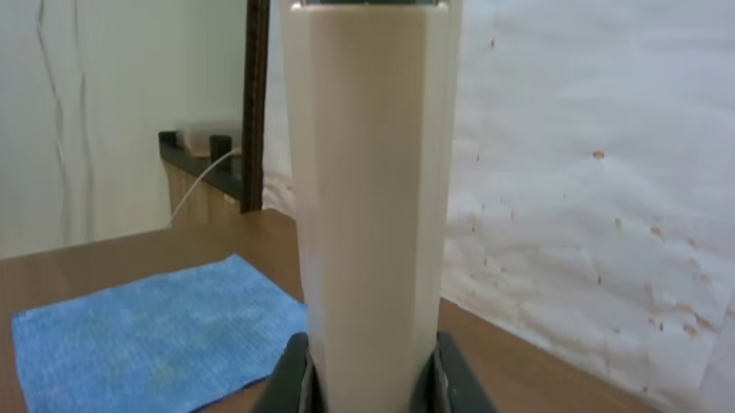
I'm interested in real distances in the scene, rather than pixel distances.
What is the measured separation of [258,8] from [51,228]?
3.830 feet

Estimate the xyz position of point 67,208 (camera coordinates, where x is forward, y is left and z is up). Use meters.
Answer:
(1.546, 1.065, -0.007)

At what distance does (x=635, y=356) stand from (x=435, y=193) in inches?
20.38

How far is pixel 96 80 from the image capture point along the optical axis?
1514mm

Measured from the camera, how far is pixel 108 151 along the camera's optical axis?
159.2cm

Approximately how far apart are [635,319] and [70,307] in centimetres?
68.9

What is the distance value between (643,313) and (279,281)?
1.575 ft

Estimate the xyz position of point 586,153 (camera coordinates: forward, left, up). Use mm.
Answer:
(483, -244, 59)

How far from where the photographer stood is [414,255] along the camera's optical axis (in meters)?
0.066

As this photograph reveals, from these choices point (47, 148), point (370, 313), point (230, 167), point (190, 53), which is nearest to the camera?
point (370, 313)

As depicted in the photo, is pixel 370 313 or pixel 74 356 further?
pixel 74 356

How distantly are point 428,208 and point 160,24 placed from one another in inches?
72.21

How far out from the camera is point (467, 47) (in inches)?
22.81

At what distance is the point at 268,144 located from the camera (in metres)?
1.000

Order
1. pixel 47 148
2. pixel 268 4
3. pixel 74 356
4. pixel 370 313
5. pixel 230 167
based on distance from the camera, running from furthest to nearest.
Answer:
pixel 47 148
pixel 230 167
pixel 268 4
pixel 74 356
pixel 370 313

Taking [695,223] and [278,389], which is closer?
[278,389]

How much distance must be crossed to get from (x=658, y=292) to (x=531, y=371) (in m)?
0.161

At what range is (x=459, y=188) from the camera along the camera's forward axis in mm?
615

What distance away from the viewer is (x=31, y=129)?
56.14 inches

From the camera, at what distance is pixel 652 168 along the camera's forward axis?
43.7 cm

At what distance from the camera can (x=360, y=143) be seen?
59 mm

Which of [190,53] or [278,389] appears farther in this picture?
[190,53]

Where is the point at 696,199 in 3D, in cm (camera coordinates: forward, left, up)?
(41.3, -31.5, 0.7)
